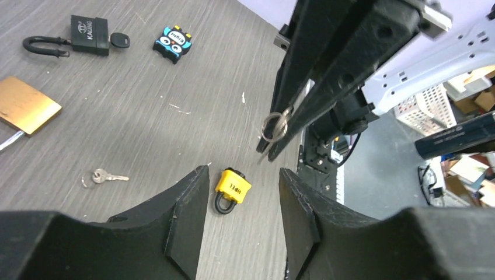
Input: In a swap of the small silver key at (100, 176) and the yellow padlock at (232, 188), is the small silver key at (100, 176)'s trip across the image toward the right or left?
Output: right
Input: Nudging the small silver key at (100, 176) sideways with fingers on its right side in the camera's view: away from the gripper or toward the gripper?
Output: away from the gripper
